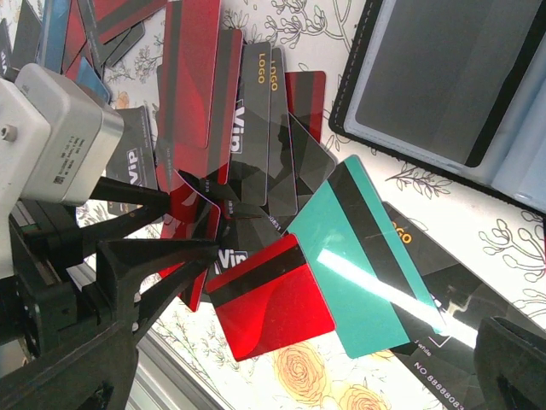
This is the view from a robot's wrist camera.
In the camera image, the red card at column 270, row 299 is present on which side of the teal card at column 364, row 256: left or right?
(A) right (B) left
(B)
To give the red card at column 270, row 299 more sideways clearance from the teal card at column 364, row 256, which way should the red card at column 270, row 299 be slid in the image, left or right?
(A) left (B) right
(A)
